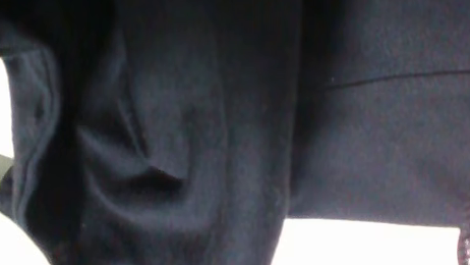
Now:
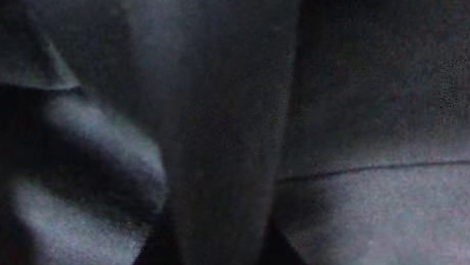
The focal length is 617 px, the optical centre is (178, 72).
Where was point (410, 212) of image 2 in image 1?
[434, 120]
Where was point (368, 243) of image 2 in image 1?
[399, 149]
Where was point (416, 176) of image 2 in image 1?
[439, 86]
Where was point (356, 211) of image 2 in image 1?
[389, 119]
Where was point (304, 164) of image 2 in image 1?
[348, 75]
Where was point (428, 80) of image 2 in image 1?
out of view
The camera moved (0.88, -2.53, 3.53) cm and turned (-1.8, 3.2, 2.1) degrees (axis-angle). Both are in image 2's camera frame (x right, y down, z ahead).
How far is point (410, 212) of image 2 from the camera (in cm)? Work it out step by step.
Same point in image 1: (434, 120)
Lens distortion: small
With the camera's turn undone = (434, 120) rotated by (1.8, -3.2, -2.1) degrees = (395, 91)
Disparity in y = 91 - 212 = -121 px
Pixels from centre = 91 - 72 = 19 px
Depth = (focal length * move down - pixels from centre * move ahead) / disparity = (617 * (-2.53) - 19 * 3.53) / (-121) = (-1561.01 - 67.07) / (-121) = -1628.08 / (-121) = 13.5 cm
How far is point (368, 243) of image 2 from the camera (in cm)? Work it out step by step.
Same point in image 1: (399, 149)
Lens distortion: small
With the camera's turn undone = (399, 149) rotated by (1.8, -3.2, -2.1) degrees = (362, 121)
Disparity in y = 121 - 243 = -122 px
Pixels from centre = 121 - 72 = 49 px
Depth = (focal length * move down - pixels from centre * move ahead) / disparity = (617 * (-2.53) - 49 * 3.53) / (-122) = (-1561.01 - 172.97) / (-122) = -1733.98 / (-122) = 14.2 cm
